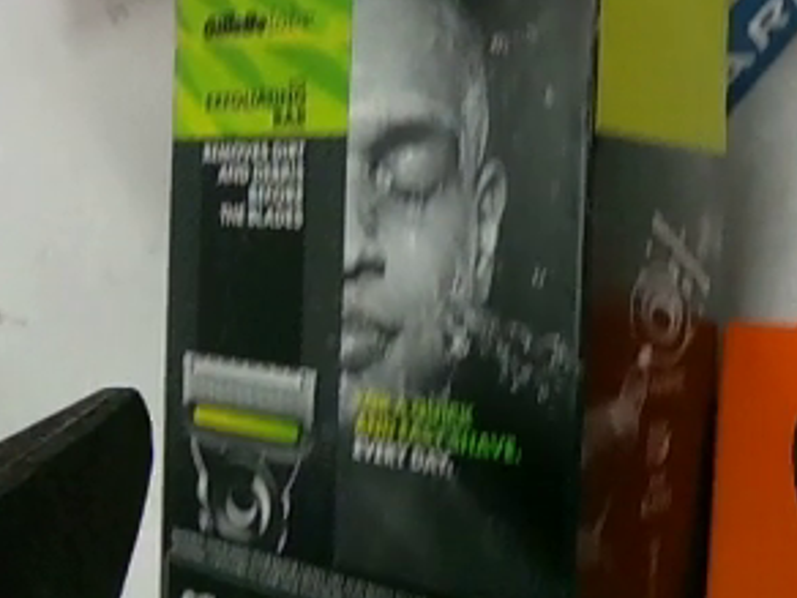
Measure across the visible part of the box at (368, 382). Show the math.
Real size ≈ 10.6 cm
Opposite edges: (167, 377), (710, 391)
Size in pixels = √((710 − 167)² + (391 − 377)²) = 543 px
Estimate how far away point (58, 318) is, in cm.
33.2
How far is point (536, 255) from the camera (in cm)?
16.7
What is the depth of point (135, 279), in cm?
32.0
